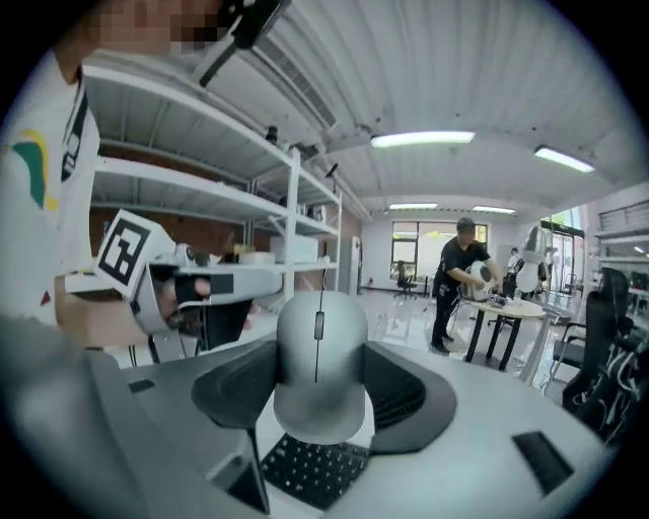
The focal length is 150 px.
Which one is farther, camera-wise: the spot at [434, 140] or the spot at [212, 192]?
the spot at [434, 140]
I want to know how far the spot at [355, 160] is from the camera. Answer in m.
2.42 m
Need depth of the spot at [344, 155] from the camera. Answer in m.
2.30 m
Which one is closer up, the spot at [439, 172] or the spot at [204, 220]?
the spot at [204, 220]
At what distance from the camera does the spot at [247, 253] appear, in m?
1.11 m
